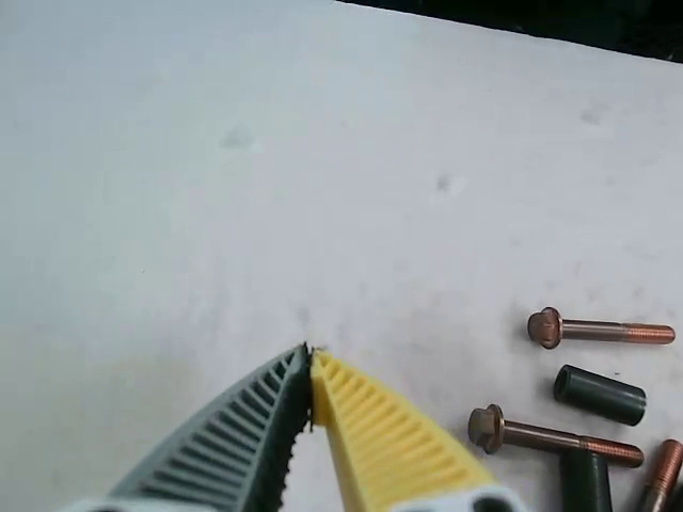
How broad is the stubby sleeve?
The real width of the stubby sleeve is roughly 1.8cm.
